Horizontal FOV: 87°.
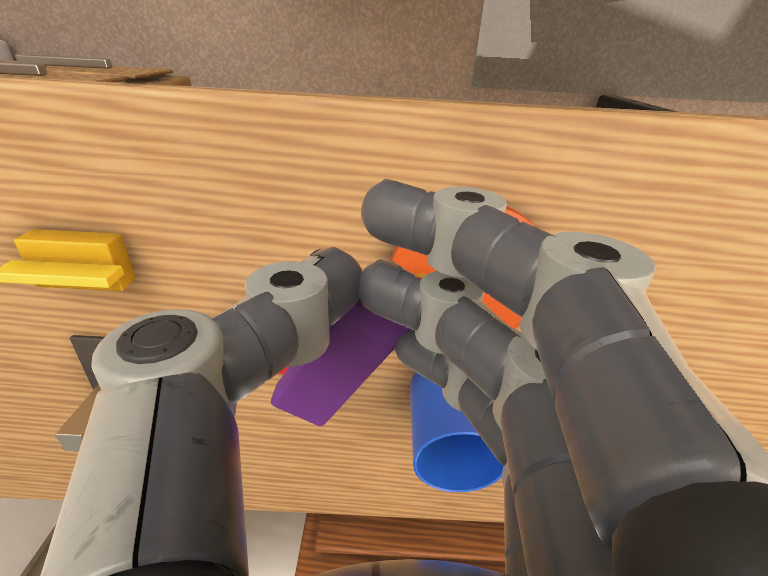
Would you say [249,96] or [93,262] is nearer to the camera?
[249,96]

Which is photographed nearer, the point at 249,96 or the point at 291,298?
the point at 291,298

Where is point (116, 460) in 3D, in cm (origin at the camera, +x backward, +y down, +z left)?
(-7.1, 3.0, 4.7)

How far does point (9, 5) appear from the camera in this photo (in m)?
0.966

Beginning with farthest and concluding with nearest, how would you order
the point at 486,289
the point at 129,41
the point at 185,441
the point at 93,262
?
the point at 129,41 > the point at 93,262 > the point at 486,289 > the point at 185,441

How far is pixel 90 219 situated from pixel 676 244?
2.110ft

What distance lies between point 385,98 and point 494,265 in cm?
33.3

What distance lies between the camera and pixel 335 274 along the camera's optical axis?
140 mm

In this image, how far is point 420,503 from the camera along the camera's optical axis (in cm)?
71.6

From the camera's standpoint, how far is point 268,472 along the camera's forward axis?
0.679 metres

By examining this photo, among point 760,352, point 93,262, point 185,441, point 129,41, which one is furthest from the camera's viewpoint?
point 129,41

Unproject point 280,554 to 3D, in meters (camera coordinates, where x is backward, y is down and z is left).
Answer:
(-1.784, 1.168, 0.454)

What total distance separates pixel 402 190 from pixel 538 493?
0.288 ft

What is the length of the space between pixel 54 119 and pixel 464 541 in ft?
2.805

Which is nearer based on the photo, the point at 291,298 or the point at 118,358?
the point at 118,358

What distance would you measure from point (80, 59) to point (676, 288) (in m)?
1.143

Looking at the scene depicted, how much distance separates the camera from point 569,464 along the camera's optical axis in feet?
0.257

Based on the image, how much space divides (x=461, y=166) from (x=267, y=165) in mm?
195

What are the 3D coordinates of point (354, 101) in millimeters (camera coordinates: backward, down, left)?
(-381, -174, 28)

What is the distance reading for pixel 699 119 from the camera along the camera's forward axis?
0.382 meters

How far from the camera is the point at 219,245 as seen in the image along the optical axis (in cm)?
46.0

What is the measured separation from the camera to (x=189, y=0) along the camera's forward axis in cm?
95.3

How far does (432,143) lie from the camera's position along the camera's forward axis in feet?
1.300
